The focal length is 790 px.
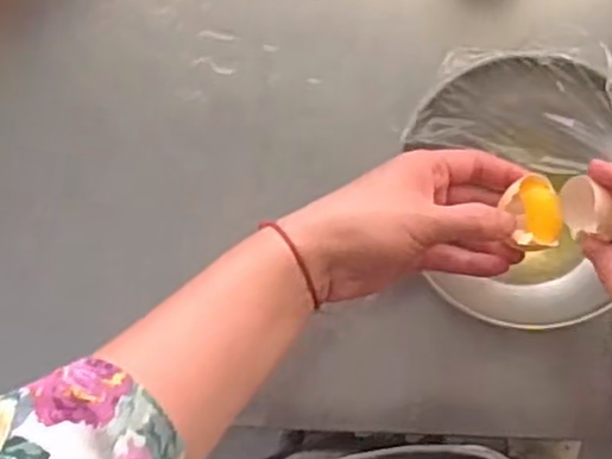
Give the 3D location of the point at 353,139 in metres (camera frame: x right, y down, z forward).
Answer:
(0.042, -0.072, 0.636)

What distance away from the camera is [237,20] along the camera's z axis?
0.650 meters

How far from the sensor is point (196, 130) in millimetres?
648

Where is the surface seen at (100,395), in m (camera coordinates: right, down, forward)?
(-0.088, 0.073, 0.369)

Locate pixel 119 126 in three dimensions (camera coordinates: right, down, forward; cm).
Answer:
(-14.1, -8.1, 65.6)

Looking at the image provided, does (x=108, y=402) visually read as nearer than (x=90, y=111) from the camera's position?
Yes

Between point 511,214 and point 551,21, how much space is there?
0.869 ft

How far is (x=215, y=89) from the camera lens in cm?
64.8

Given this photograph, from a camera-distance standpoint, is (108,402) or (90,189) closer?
(108,402)

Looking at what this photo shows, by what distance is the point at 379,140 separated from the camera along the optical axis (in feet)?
2.087

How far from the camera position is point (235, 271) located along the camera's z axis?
0.408 meters

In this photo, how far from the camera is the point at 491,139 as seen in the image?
54.3cm

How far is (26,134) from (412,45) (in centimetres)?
31.3

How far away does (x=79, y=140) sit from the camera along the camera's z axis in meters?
0.661

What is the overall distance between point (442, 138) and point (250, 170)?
0.554ft

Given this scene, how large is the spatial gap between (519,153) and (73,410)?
33.6cm

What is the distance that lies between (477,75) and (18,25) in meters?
0.377

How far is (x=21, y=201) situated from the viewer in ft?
2.165

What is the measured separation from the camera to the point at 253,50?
0.646m

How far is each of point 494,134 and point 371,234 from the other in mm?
175
